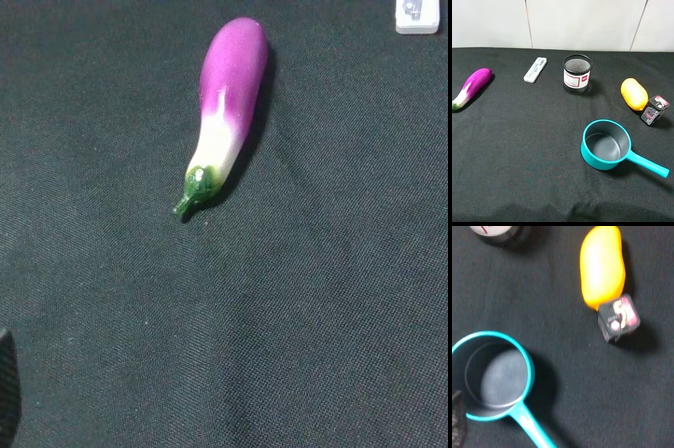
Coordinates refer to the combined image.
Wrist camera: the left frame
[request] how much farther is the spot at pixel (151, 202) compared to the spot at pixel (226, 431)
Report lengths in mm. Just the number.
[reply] 83
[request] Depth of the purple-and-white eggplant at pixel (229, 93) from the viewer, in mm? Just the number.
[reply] 369
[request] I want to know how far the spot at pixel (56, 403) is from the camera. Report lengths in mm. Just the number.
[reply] 310
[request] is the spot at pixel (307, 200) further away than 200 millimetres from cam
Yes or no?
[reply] yes
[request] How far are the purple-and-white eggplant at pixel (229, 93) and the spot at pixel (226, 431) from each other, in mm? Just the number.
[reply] 246
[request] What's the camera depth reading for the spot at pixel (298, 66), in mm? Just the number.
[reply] 415
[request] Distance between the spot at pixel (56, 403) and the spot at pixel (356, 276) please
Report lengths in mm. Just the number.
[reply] 219
